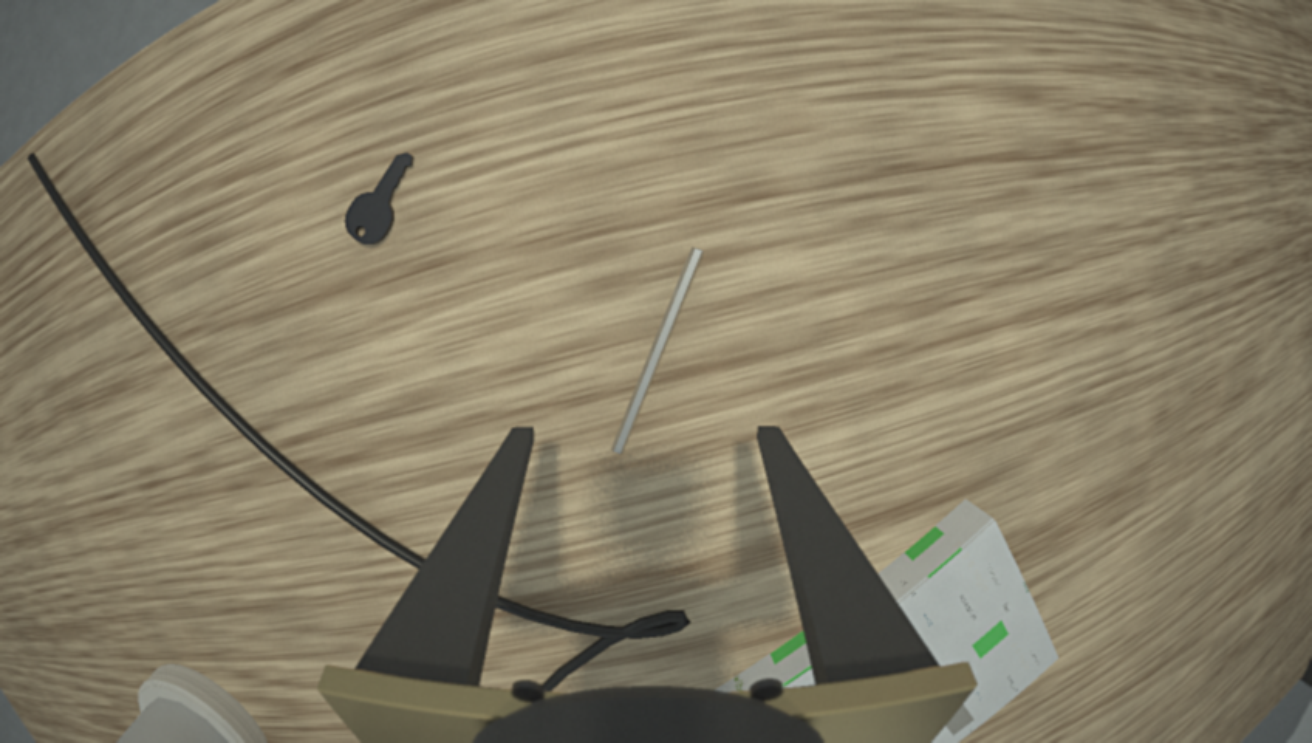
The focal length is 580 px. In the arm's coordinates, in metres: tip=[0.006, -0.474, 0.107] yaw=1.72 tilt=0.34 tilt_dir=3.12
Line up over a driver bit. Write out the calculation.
Driver bit: at (656, 349)
Going straight down, the gripper lands at: (637, 397)
Error right in the picture: about 0.007 m
Error up in the picture: about 0.017 m
Picture right, in the arm's axes = (cos(yaw), sin(yaw)) = (cos(1.72), sin(1.72)) = (-0.149, 0.989)
Picture up, in the arm's axes = (-sin(yaw), cos(yaw)) = (-0.989, -0.149)
Move = error right * picture right + error up * picture up = 0.007 * (-0.149, 0.989) + 0.017 * (-0.989, -0.149) = (-0.018, 0.004) m
Target = tip + move = (0.006, -0.474) + (-0.018, 0.004) = (-0.012, -0.470) m
Length of the move = sqrt((-0.018)^2 + 0.004^2) = 0.018 m
Lined up already (within 0.02 m)? 0.018 < 0.02, so yes
